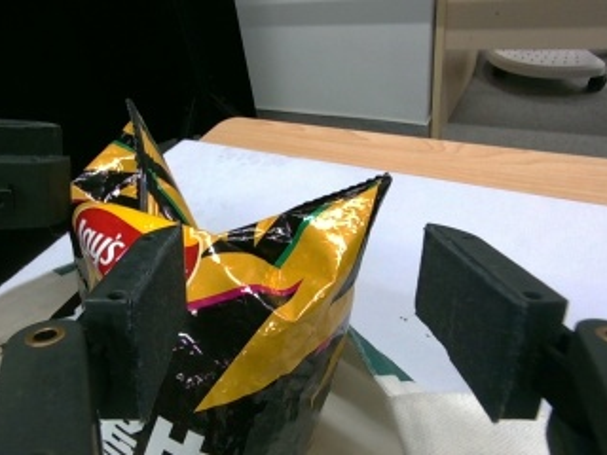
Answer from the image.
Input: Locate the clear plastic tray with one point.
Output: no clear plastic tray in this image
Input: Work out how far the spot at pixel 564,194 is from the camera's viewpoint. In inches, please. Number only.
Output: 14.1
